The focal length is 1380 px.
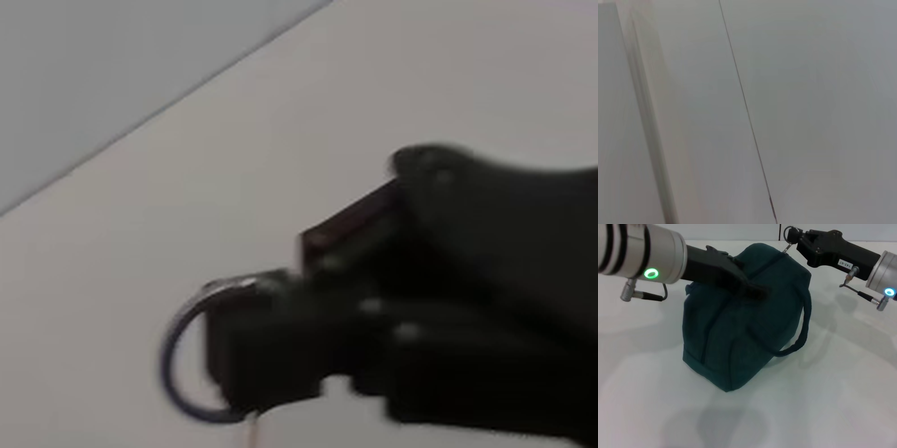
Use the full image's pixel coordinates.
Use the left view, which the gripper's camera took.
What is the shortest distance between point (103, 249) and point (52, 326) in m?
0.052

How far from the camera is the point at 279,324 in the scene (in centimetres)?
26.1

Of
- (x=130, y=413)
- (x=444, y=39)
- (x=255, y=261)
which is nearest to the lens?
(x=130, y=413)

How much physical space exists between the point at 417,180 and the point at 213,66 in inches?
16.11

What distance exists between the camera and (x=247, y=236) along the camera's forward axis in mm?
594

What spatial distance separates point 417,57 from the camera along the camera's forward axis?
72.6 cm

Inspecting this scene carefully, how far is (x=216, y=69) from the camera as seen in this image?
684 mm

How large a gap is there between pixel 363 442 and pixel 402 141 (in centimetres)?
19.9

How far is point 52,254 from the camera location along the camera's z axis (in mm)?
567

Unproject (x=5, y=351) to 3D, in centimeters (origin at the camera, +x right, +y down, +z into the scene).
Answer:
(-11.2, 4.9, 52.0)

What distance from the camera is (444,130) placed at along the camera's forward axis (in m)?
0.679

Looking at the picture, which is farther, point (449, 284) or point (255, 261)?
point (255, 261)

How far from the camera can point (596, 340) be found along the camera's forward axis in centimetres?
25.3

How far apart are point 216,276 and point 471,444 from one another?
12.6 cm

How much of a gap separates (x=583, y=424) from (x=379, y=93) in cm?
44.5

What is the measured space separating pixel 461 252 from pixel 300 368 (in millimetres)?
38

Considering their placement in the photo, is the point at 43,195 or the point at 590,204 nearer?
the point at 590,204

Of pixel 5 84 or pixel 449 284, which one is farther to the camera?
pixel 5 84

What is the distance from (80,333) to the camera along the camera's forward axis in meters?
0.534

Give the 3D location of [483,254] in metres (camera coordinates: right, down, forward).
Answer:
(0.035, 0.006, 0.265)

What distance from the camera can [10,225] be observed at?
577 millimetres

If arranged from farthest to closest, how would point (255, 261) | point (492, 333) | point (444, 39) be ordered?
point (444, 39)
point (255, 261)
point (492, 333)

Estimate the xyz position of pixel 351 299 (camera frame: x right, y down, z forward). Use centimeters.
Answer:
(1.0, 1.5, 26.9)
